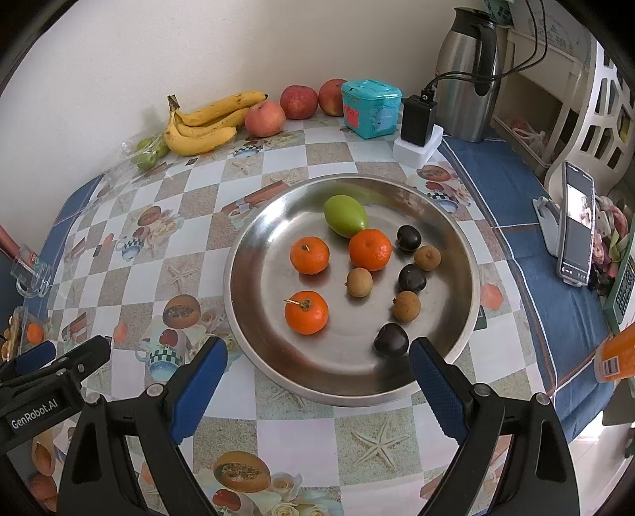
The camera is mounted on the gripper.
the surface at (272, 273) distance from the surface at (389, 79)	19.8 inches
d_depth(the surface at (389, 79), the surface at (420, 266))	7.0 inches
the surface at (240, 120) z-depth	15.2 inches
